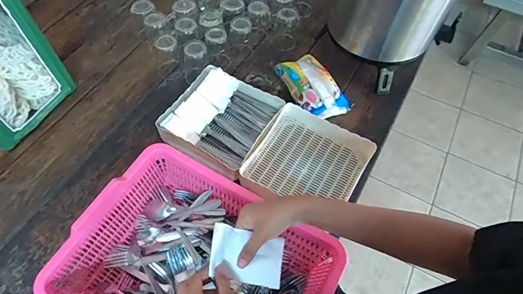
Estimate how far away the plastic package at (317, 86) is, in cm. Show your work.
Opposite edges: (294, 61), (332, 117)
Actual size: about 16.3 cm
Size in pixels = sqrt((332 - 294)^2 + (117 - 61)^2) = 68 px
Focal length: about 330 px
Distance from the camera = focal length * actual size / size in pixels = 330 * 16.3 / 68 = 79.1 cm
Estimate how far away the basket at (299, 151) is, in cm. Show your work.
Opposite edges: (256, 140), (356, 186)
Actual size: about 23.6 cm
Size in pixels = sqrt((356 - 256)^2 + (186 - 140)^2) = 110 px
Distance from the camera = focal length * actual size / size in pixels = 330 * 23.6 / 110 = 70.8 cm
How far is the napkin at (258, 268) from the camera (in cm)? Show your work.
Opposite edges: (210, 249), (282, 261)
Actual size: about 10.1 cm
Size in pixels = sqrt((282 - 210)^2 + (261 - 249)^2) = 73 px
Distance from the camera = focal length * actual size / size in pixels = 330 * 10.1 / 73 = 45.7 cm
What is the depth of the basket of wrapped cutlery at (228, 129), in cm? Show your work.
Opposite edges: (155, 120), (238, 174)
Actual size: about 22.2 cm
Size in pixels = sqrt((238 - 155)^2 + (174 - 120)^2) = 99 px
Distance from the camera = focal length * actual size / size in pixels = 330 * 22.2 / 99 = 74.0 cm
